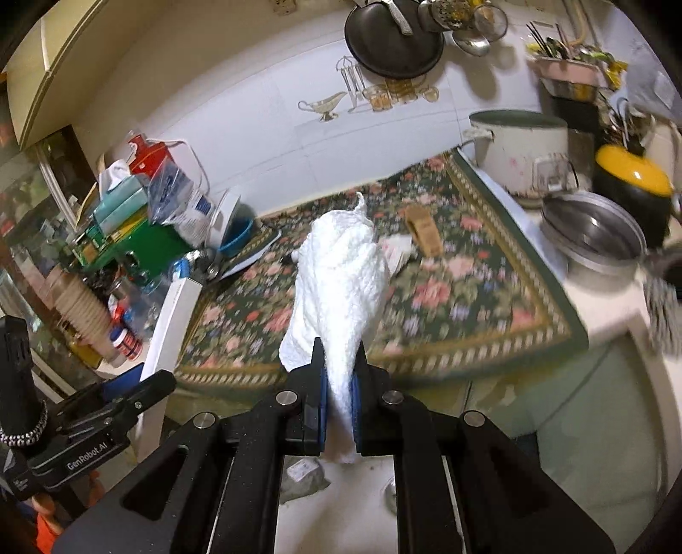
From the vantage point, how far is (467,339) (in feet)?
0.90

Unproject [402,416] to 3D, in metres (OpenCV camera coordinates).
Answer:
(0.020, 0.041, 0.069)

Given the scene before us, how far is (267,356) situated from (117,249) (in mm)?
472

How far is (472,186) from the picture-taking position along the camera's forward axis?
0.46m

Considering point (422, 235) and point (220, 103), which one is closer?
point (422, 235)

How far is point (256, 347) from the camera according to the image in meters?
0.39

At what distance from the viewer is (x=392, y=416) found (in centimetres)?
7.2

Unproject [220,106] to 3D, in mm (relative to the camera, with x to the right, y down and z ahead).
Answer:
(-308, -459, 522)

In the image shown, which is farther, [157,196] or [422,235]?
[157,196]

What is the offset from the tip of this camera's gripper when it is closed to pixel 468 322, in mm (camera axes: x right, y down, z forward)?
(161, 16, 160)

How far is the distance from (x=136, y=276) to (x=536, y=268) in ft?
2.57

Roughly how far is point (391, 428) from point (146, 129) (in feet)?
2.96

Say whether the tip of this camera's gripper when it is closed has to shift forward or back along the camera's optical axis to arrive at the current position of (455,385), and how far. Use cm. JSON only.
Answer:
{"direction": "forward", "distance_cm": 11.5}

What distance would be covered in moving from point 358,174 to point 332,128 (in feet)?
0.46

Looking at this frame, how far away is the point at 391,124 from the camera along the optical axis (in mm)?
562

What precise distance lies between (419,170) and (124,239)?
2.425 feet

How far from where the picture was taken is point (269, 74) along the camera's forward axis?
47.8cm

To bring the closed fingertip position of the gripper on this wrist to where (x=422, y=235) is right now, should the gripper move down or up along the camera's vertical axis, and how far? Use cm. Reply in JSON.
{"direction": "up", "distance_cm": 11.0}

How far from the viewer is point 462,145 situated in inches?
22.01

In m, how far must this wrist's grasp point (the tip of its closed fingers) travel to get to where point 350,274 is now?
0.04

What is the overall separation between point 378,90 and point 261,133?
1.036 ft

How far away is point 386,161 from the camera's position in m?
0.62

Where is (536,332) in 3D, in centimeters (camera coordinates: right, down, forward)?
(24.1, 6.3, 24.2)

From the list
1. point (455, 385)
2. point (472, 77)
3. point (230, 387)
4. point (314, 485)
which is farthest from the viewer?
point (314, 485)

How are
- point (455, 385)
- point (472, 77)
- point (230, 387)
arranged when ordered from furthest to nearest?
1. point (472, 77)
2. point (230, 387)
3. point (455, 385)

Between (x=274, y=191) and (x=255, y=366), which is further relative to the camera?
(x=274, y=191)

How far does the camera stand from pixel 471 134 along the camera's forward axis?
379 mm
